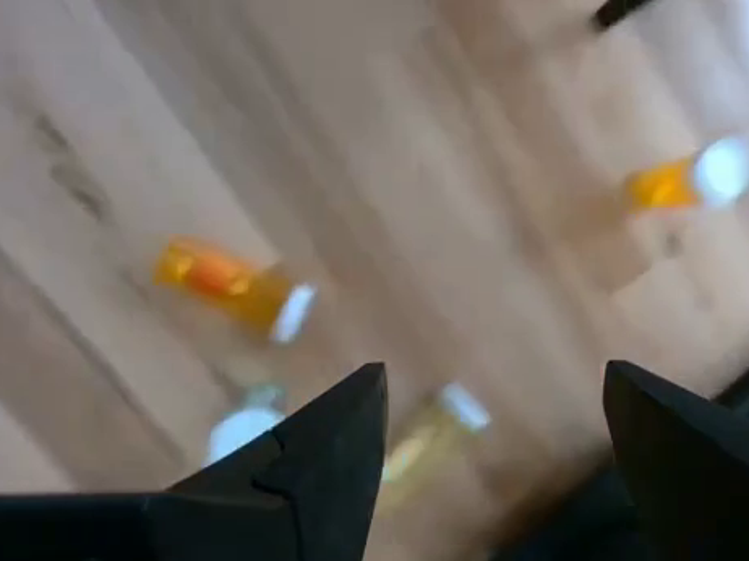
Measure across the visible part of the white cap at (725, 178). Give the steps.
True size ≈ 2.6 cm
Edge pixels: (714, 143), (733, 200)
Size in the image = √((733 - 714)² + (200 - 143)²) = 60 px
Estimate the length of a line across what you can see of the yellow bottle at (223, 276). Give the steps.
True size ≈ 6.9 cm
Edge pixels: (166, 248), (305, 317)
Size in the image = √((305 - 166)² + (317 - 248)²) = 155 px
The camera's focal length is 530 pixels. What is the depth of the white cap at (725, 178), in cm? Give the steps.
Distance = focal length · true size / size in the image = 530 · 2.6 / 60 = 23.0 cm
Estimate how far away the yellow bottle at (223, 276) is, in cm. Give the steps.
Distance = focal length · true size / size in the image = 530 · 6.9 / 155 = 23.6 cm
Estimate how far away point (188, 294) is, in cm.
24.2
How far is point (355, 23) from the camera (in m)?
0.253
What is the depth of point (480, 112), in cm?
27.1
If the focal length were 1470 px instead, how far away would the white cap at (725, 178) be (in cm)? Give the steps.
Distance = focal length · true size / size in the image = 1470 · 2.6 / 60 = 63.7 cm
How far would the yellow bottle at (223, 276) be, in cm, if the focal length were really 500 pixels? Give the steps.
Distance = focal length · true size / size in the image = 500 · 6.9 / 155 = 22.3 cm
